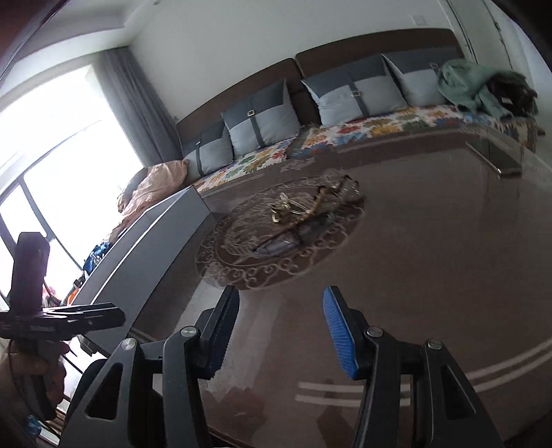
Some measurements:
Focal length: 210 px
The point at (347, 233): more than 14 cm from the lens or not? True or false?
true

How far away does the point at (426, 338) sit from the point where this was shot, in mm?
140 mm from the camera.

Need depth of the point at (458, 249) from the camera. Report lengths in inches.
Roughly 7.2 in.

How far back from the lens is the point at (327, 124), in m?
I'd say 1.178 m.

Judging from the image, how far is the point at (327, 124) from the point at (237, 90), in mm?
Somewhere around 810 mm.

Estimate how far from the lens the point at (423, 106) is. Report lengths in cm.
Depth: 87.6 cm.

